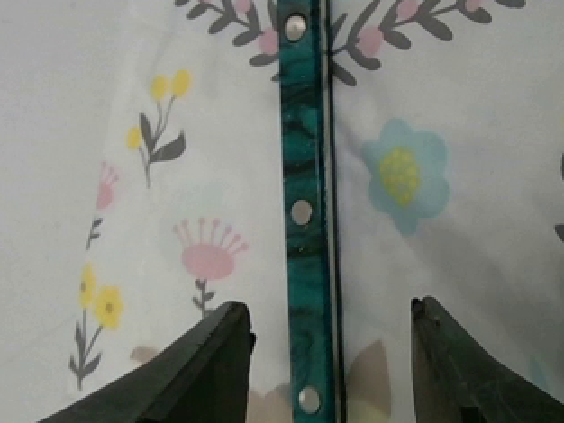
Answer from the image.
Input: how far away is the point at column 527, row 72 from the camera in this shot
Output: roughly 151 mm
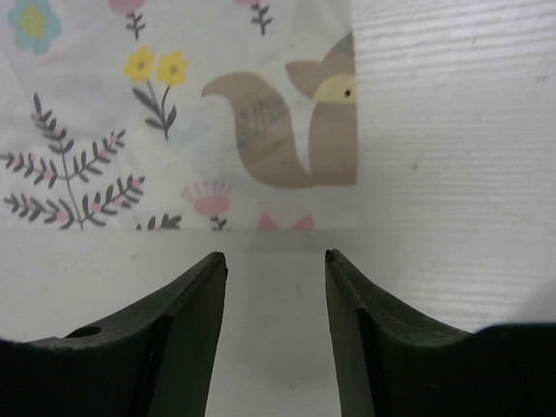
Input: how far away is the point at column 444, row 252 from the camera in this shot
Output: roughly 168 mm
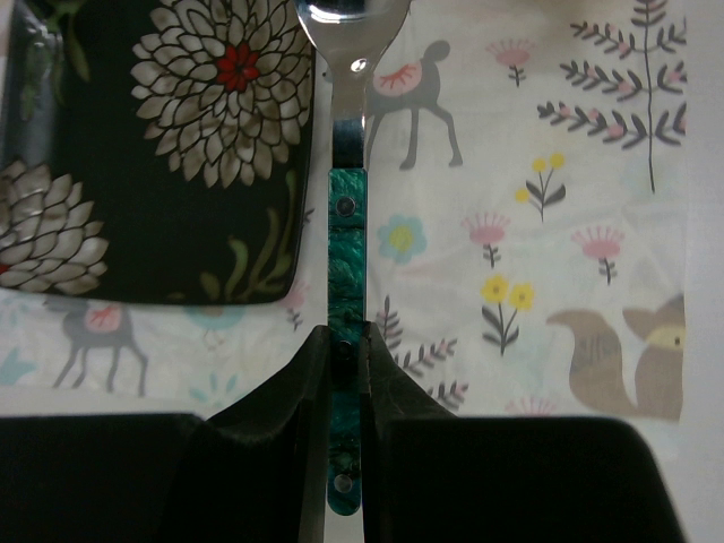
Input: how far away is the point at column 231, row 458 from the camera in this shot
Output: roughly 37 mm
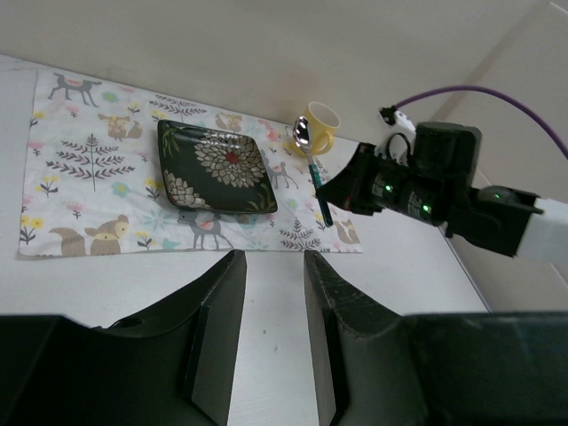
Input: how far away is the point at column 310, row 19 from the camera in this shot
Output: roughly 644 mm
